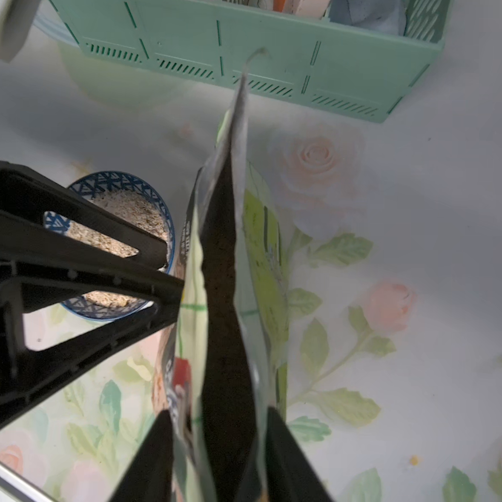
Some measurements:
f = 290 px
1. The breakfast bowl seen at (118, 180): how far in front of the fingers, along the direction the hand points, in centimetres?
~19.5 cm
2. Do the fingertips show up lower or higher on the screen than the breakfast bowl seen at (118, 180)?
lower
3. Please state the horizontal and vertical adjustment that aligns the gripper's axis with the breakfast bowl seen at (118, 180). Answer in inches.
3.3 in to the left, 1.1 in up
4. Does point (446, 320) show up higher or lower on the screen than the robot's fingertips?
higher
